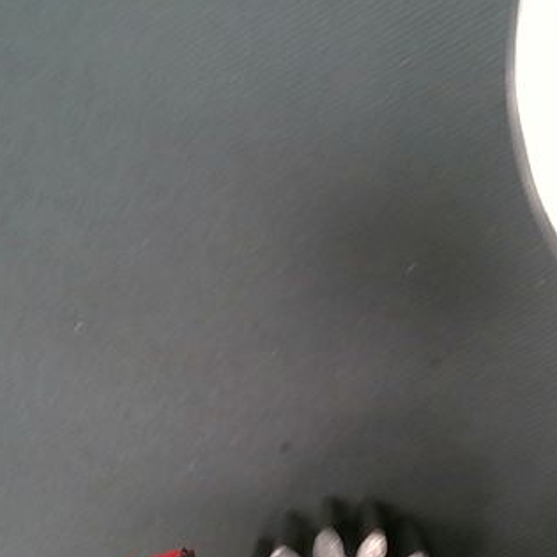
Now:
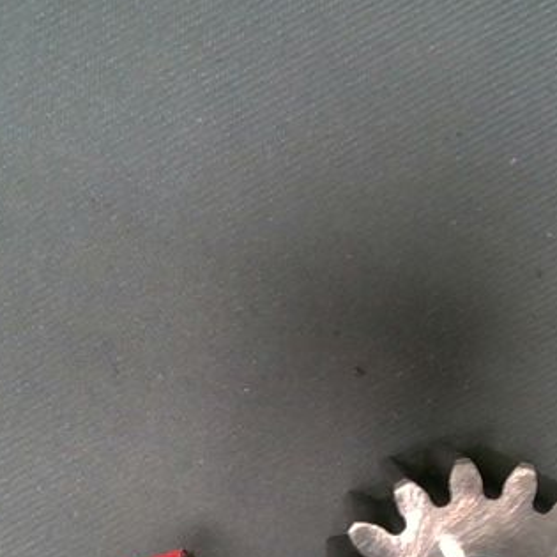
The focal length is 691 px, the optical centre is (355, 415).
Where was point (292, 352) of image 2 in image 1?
[234, 432]
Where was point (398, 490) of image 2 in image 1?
[315, 550]
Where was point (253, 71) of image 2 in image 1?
[196, 200]
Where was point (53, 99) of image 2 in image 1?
[32, 229]
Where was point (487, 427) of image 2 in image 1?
[395, 490]
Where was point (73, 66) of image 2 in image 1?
[47, 201]
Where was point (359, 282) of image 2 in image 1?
[288, 373]
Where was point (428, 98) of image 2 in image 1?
[343, 218]
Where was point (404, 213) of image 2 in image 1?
[323, 316]
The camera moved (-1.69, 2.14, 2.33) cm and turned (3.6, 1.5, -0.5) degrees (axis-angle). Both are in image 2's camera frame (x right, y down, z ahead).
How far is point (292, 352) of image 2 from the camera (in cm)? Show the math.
Match in image 1: (234, 432)
Lens distortion: small
With the camera's turn undone = (234, 432) rotated by (-3.6, -1.5, 0.5) degrees = (214, 475)
Disparity in y = 475 - 352 = 123 px
Pixels from centre = 475 - 415 = 60 px
Depth = (focal length · move down - pixels from centre · move ahead) / disparity = (691 · 2.14 - 60 · 2.33) / 123 = (1478.74 - 139.8) / 123 = 1338.94 / 123 = 10.9 cm
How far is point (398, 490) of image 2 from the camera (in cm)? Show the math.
Match in image 1: (315, 550)
Lens distortion: small
With the camera's turn undone = (315, 550) rotated by (-3.6, -1.5, 0.5) degrees = (295, 596)
Disparity in y = 596 - 490 = 106 px
Pixels from centre = 596 - 415 = 181 px
Depth = (focal length · move down - pixels from centre · move ahead) / disparity = (691 · 2.14 - 181 · 2.33) / 106 = (1478.74 - 421.73) / 106 = 1057.01 / 106 = 10.0 cm
